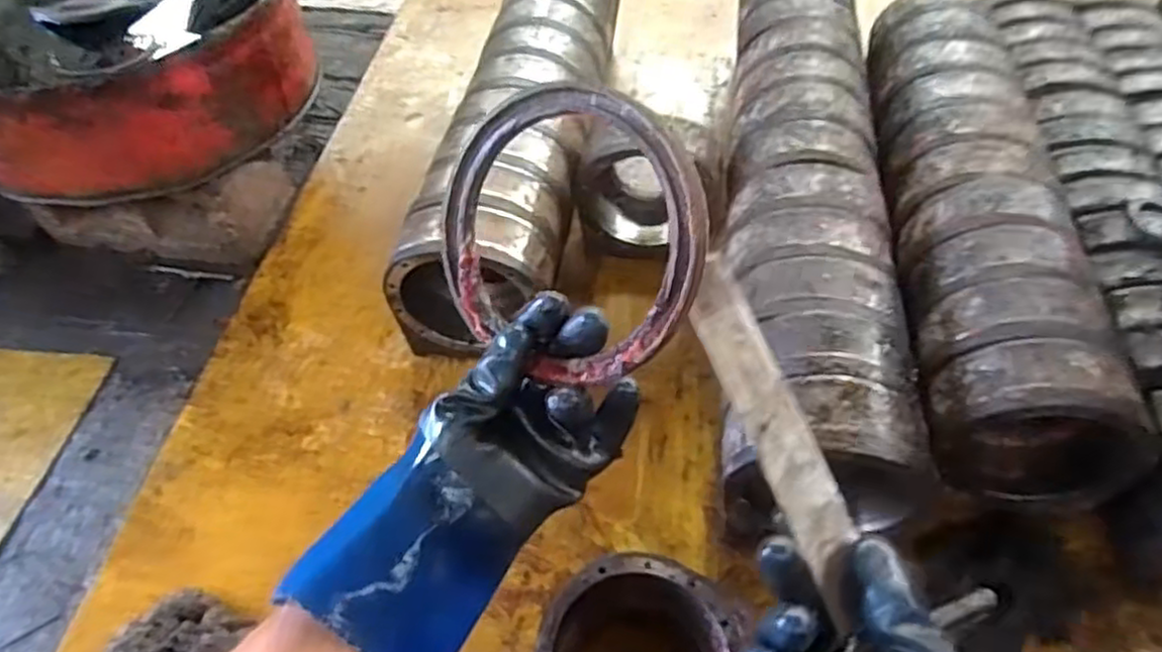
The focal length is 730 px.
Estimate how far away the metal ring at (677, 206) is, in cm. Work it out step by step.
Endpoints: (578, 83), (578, 387)
True size ≈ 16.1 cm
Size in pixels = 387 - 83 = 304 px
Depth = focal length × true size / size in pixels = 730 × 16.1 / 304 = 38.7 cm
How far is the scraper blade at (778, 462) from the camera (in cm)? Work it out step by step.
Endpoints: (696, 290), (854, 625)
True size ≈ 20.6 cm
Size in pixels = √((854 - 696)² + (625 - 290)²) = 370 px
Depth = focal length × true size / size in pixels = 730 × 20.6 / 370 = 40.6 cm
